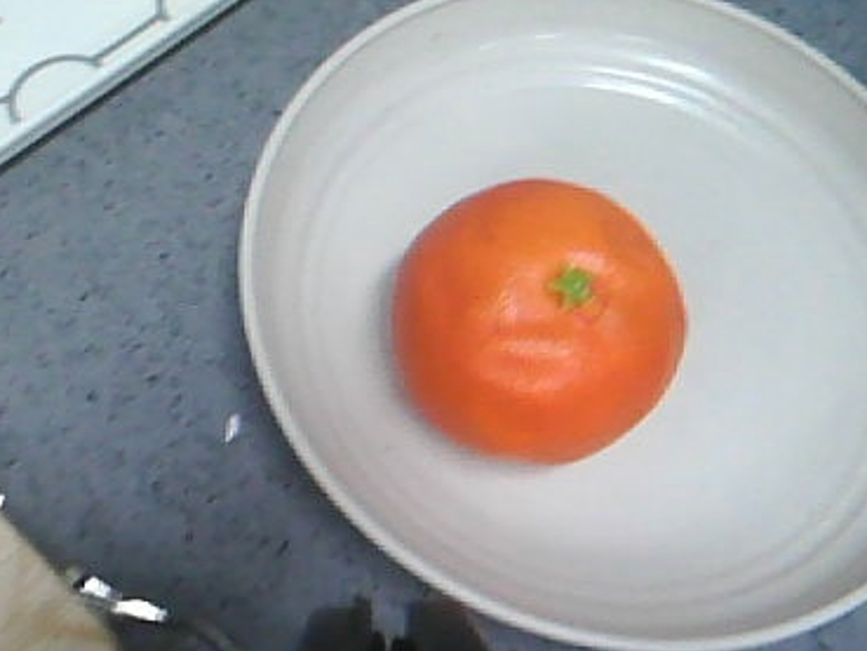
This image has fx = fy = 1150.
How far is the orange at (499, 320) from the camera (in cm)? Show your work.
Physical size ≈ 7.0 cm
Edge pixels: (393, 320), (684, 320)
Apparent size = 684 - 393 = 291 px
Distance from the camera = focal length × physical size / apparent size = 1150 × 7.0 / 291 = 27.7 cm
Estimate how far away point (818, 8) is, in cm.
37.9
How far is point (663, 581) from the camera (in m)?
0.29
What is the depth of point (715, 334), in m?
0.33
